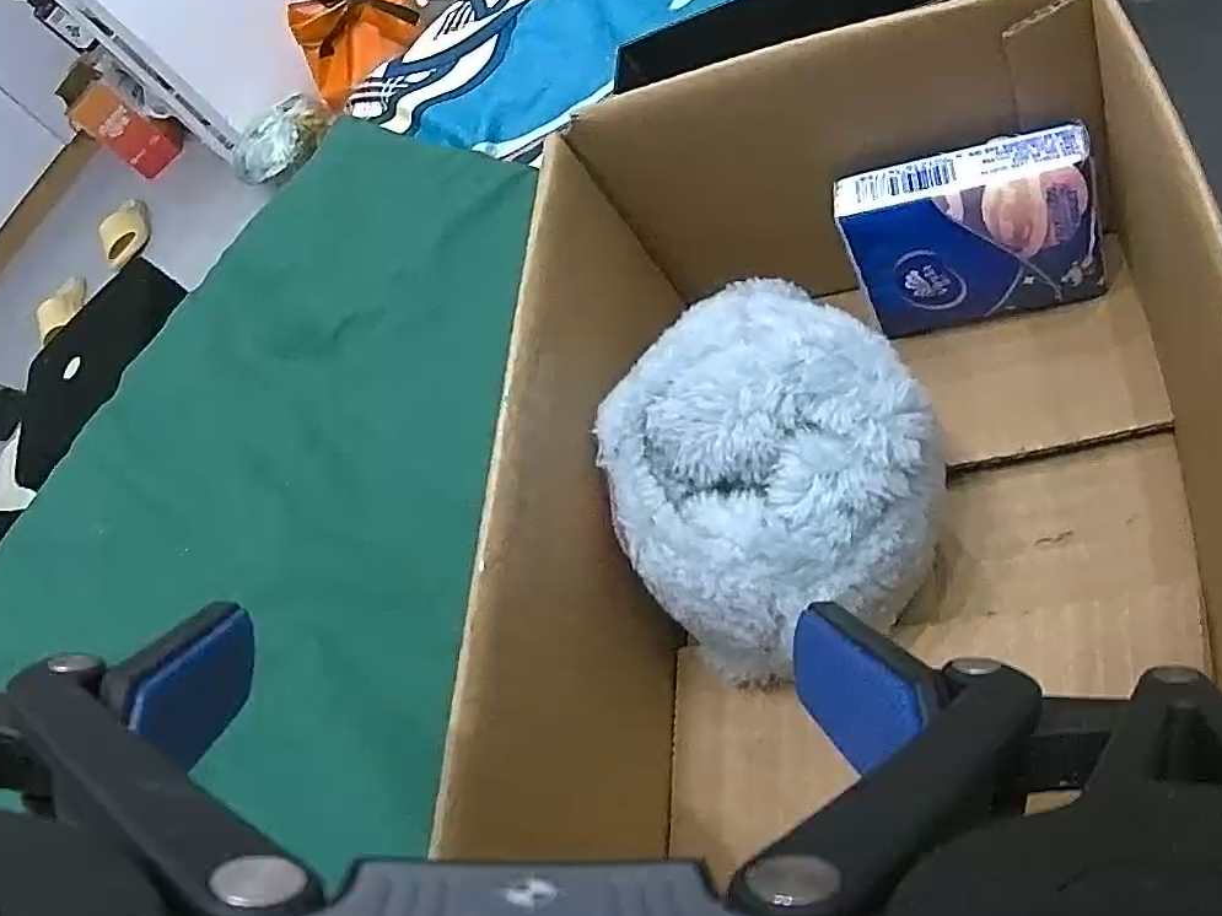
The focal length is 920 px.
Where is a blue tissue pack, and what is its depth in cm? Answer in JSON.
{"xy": [970, 240], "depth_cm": 20.4}
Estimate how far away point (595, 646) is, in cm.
19.3
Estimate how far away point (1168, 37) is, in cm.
23.6
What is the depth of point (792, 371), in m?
0.179
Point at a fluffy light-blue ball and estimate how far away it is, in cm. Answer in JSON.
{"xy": [768, 497], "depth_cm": 18.1}
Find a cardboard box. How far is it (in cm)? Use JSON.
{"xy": [1155, 264], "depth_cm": 17.2}
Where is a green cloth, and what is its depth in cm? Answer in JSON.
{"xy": [295, 411], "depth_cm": 40.5}
